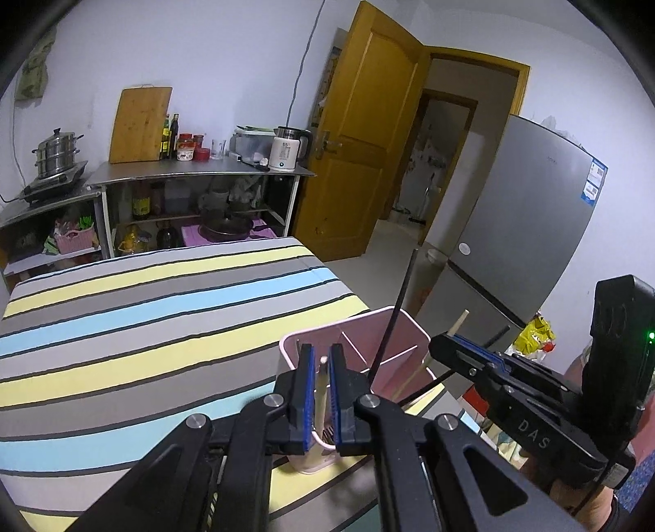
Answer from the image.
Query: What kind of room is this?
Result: A kitchen
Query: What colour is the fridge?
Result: The fridge is grey.
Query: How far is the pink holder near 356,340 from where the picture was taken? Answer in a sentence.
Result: I'd say 0.263 m.
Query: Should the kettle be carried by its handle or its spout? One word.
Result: Handle
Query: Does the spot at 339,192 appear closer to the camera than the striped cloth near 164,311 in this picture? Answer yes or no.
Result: No.
